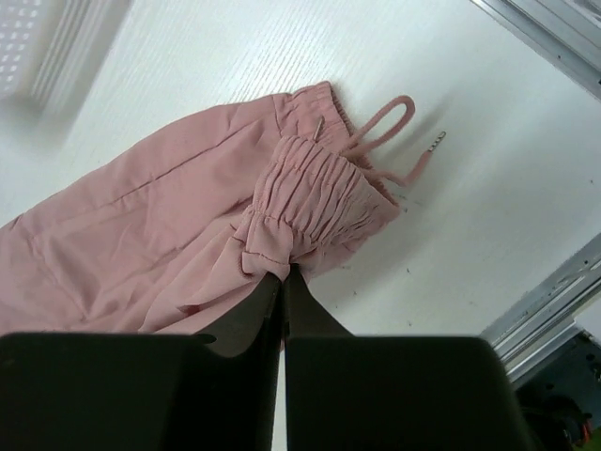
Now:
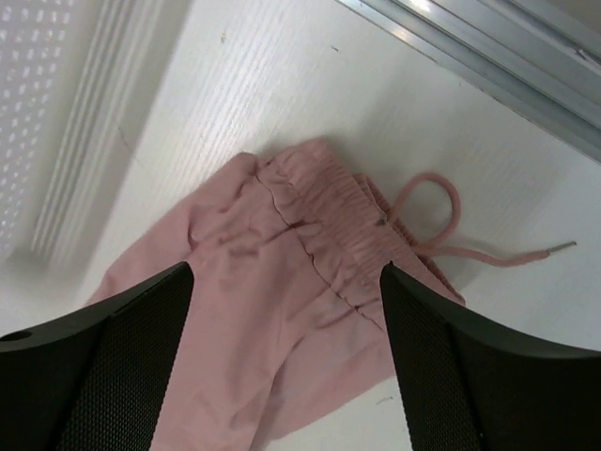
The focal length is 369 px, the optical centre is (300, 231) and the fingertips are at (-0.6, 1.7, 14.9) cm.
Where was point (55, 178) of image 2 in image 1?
[60, 27]
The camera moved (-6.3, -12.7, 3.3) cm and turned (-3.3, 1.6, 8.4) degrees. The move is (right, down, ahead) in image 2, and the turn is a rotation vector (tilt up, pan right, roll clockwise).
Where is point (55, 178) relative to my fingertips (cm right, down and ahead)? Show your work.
Match in image 1: (60, 27)
Lens distortion: small
Corrected for the turn = (60, 27) rotated by (3.3, -1.6, -8.4) degrees = (6, 34)
Disparity in y = 34 − 178 = -144 px
Pixels from centre = 34 − 231 = -197 px
Depth = (focal length × move down − pixels from centre × move ahead) / disparity = (369 × (-12.7) − (-197) × 3.3) / (-144) = (-4686.3 − (-650.1)) / (-144) = -4036.2 / (-144) = 28.0 cm
Right of the camera ≈ -18.8 cm
Down from the camera ≈ -4.0 cm
From the fingertips = (right, down, depth) − fingertips = (-18.8, -4.0, 28.0) − (-0.6, 1.7, 14.9) = (-18.2, -5.7, 13.1) cm
Would the fingertips close on that exact spot? no
